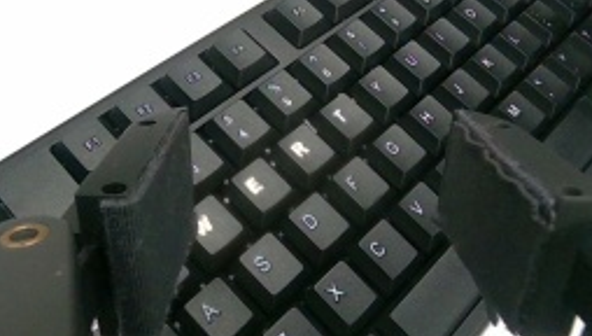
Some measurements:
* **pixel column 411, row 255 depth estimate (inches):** 5.7
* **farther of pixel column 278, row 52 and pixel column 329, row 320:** pixel column 278, row 52
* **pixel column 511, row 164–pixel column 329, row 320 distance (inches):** 2.6
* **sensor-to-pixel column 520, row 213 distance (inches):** 3.3
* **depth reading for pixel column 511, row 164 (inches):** 3.5
